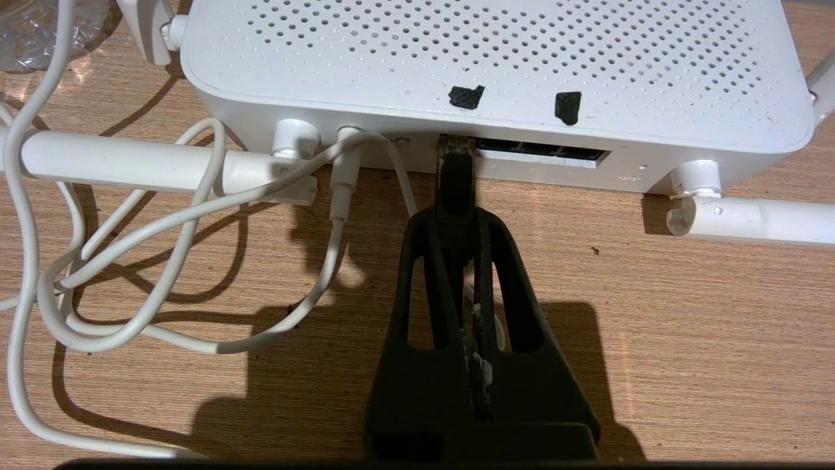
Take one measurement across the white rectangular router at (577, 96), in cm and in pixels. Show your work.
Actual size: about 19.1 cm
Endpoints: (200, 96), (809, 96)
Apparent size = 809 - 200 = 609 px
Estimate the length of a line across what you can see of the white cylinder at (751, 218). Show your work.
Actual size: about 1.3 cm
Endpoints: (750, 240), (752, 199)
Apparent size = sqrt((752 - 750)^2 + (240 - 199)^2) = 41 px
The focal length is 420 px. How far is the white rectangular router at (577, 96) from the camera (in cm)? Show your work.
Distance from the camera = focal length * actual size / apparent size = 420 * 19.1 / 609 = 13.2 cm
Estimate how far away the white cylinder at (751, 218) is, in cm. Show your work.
Distance from the camera = focal length * actual size / apparent size = 420 * 1.3 / 41 = 13.3 cm
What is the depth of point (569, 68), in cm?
12.9
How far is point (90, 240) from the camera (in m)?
0.131
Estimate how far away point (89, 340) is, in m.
0.084
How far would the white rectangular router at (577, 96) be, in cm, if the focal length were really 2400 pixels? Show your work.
Distance from the camera = focal length * actual size / apparent size = 2400 * 19.1 / 609 = 75.3 cm
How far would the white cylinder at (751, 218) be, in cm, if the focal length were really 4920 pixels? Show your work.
Distance from the camera = focal length * actual size / apparent size = 4920 * 1.3 / 41 = 156.0 cm
